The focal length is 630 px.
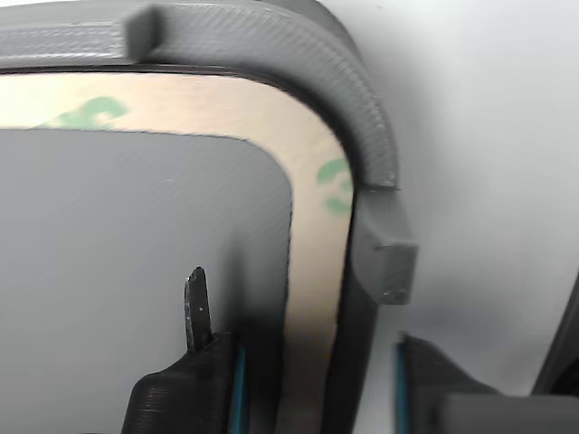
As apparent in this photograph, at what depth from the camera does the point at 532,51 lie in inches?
5.99

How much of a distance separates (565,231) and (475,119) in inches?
1.98

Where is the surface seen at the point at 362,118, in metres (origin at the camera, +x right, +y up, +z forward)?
(0.011, 0.020, 0.110)

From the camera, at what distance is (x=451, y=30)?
0.492 feet

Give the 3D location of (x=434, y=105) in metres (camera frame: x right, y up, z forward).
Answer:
(0.036, 0.034, 0.161)

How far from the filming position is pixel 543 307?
0.195m

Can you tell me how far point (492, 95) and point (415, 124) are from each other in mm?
23

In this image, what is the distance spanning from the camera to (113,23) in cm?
8.5

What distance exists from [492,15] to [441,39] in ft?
0.052

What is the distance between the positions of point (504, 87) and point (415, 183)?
0.125ft

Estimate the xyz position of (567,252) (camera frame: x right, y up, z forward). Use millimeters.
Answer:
(87, -7, 184)

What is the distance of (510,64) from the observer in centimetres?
15.4

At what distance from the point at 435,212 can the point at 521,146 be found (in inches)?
1.27

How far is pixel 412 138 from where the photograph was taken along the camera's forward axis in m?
0.165

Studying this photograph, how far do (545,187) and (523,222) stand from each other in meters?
0.013

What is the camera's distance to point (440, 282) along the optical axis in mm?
189

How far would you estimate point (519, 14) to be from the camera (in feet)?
0.483

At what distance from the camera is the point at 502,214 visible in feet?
0.581
